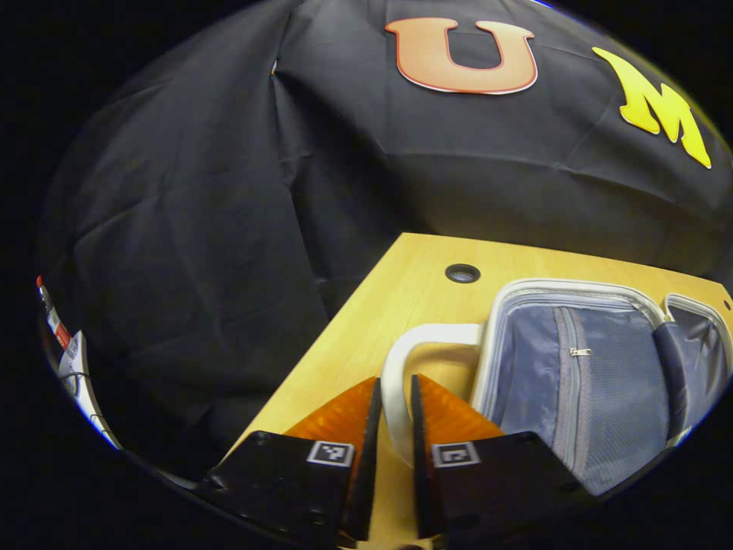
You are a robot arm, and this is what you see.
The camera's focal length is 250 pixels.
Give the depth of the white suitcase located at (499, 306) relative to the camera. No need to be exact.
=> Around 8 inches.
Report the depth value at the table located at (407, 283). No need to be exact.
=> 13 inches, roughly.
Range to the point at (463, 257)? No need to be exact.
=> It's 15 inches away.
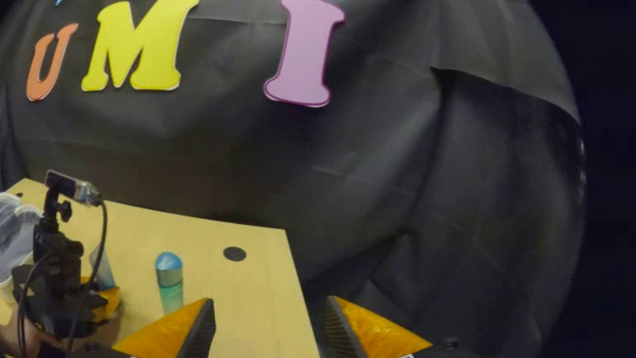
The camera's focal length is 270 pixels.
Give the depth of the point at (408, 19) relative to the camera. No need to be exact.
=> Around 27 inches.
Report the depth value at the bottle located at (169, 284). No need to be exact.
=> 11 inches, roughly.
Range to the table located at (254, 352)? No need to be exact.
=> It's 13 inches away.
